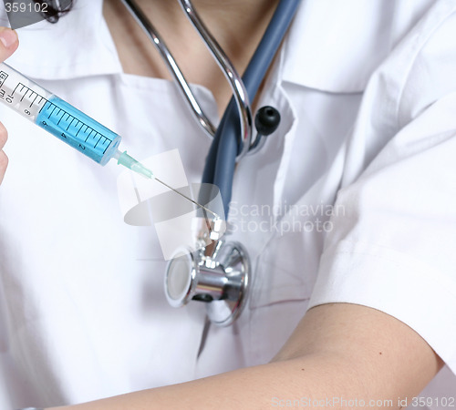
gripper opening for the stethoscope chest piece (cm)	4.4
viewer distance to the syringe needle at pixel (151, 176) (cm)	40.4
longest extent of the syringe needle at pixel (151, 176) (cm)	5.9
